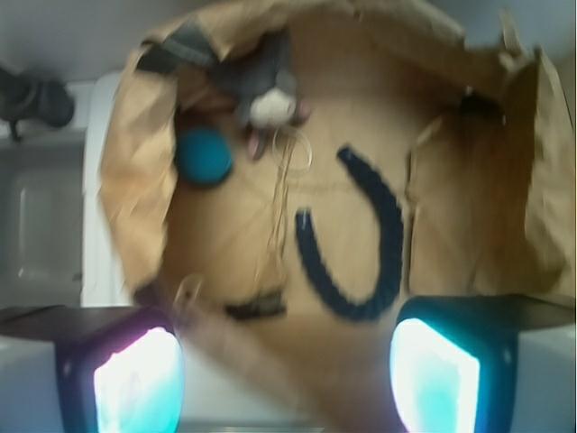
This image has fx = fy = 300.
Operator: Tell me whether the point at (424,111) is closer to the camera than the brown paper bag at (127,199). Write 1 for yes and 0 for no.
Robot: 0
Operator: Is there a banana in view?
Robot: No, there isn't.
Operator: How far is the point at (244,110) from me, looking through this camera? Tell me briefly.
Robot: 20.4 cm, roughly.
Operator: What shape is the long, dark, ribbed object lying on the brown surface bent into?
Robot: It is bent into a U shape.
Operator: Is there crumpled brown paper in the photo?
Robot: Yes, there is.
